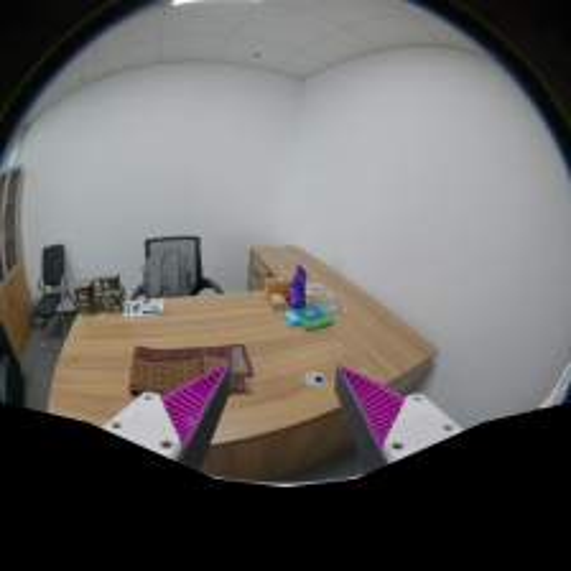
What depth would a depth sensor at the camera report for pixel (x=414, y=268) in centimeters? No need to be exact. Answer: 105 cm.
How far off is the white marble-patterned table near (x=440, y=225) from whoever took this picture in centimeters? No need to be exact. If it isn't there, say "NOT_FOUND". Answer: NOT_FOUND
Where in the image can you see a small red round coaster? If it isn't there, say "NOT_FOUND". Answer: NOT_FOUND
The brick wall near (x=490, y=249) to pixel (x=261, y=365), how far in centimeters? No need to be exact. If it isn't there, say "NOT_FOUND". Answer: NOT_FOUND
